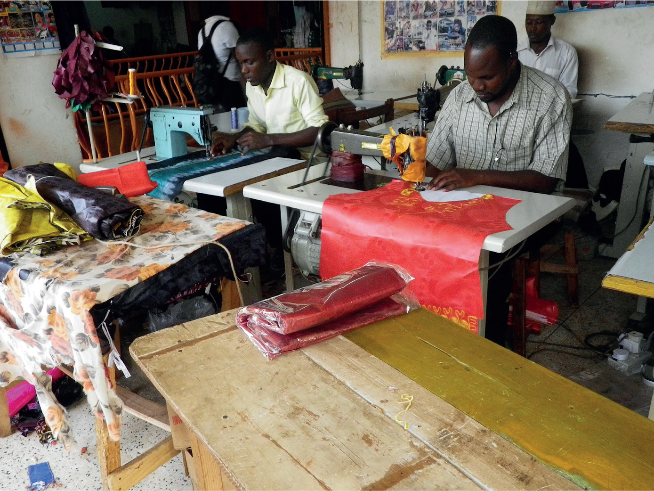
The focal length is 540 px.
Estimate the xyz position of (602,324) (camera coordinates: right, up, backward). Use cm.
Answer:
(135, -39, -261)

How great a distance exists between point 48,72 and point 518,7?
3635mm

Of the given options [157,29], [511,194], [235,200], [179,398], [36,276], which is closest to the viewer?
[179,398]

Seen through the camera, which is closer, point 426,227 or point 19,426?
point 426,227

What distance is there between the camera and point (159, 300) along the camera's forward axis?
1.48m

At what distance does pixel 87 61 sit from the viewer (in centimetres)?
240

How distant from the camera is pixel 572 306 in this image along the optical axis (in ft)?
9.13

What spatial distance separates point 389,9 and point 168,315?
459 centimetres

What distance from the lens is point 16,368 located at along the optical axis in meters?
1.81

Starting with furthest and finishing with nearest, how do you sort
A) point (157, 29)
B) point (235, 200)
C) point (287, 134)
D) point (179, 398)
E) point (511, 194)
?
point (157, 29)
point (287, 134)
point (235, 200)
point (511, 194)
point (179, 398)

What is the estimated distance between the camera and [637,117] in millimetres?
3098

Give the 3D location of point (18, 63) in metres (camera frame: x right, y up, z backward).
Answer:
(-1.78, 1.05, -3.11)

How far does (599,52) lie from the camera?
4.26 m

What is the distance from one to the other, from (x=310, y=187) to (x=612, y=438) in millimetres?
1439

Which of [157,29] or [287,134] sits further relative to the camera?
[157,29]

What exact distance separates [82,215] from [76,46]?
46.0 inches

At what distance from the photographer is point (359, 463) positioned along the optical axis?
782 millimetres

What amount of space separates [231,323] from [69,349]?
0.54 m

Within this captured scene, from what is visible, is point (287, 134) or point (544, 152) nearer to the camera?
point (544, 152)

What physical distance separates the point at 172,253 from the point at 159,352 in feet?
1.65

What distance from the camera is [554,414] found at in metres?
0.86

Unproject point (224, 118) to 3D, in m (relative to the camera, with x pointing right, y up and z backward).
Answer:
(-0.59, 0.73, -3.10)

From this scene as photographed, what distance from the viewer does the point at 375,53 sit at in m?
5.61
